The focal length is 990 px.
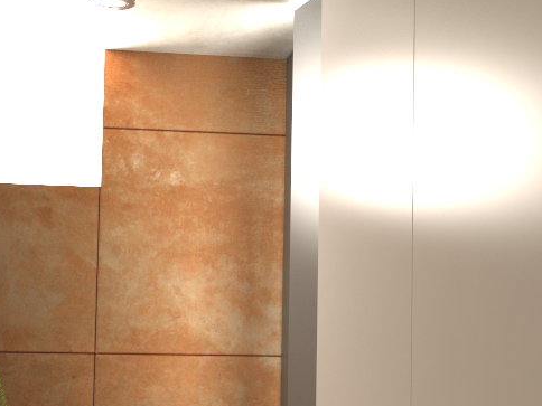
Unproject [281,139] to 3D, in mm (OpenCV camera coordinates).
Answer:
(46, -281, 4417)

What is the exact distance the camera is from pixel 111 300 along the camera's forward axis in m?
4.21

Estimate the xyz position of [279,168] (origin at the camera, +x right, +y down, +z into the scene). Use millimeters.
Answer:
(36, -152, 4399)

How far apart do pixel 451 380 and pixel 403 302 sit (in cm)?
30

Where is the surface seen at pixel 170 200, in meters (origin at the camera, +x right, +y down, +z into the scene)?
(-0.44, -0.01, 4.30)

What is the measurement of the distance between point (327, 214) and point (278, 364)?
1786mm

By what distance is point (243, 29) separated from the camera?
3.99 meters

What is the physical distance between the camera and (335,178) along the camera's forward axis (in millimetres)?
2596

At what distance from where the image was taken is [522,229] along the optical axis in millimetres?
1483

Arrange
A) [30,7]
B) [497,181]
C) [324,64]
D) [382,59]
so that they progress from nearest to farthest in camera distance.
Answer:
[497,181], [382,59], [324,64], [30,7]

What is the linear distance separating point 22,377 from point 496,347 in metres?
2.95

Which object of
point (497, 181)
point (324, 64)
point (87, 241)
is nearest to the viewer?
point (497, 181)

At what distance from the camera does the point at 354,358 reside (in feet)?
7.70

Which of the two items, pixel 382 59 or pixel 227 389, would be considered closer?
pixel 382 59

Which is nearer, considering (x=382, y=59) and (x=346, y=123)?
(x=382, y=59)

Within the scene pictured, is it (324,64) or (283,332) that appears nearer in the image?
(324,64)

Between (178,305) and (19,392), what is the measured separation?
0.76 metres

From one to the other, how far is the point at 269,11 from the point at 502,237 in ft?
7.71

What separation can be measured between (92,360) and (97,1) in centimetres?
154

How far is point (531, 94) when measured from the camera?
148 centimetres

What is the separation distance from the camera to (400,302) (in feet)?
6.65

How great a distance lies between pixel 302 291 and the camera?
11.2 ft

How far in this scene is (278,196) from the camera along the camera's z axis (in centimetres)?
439
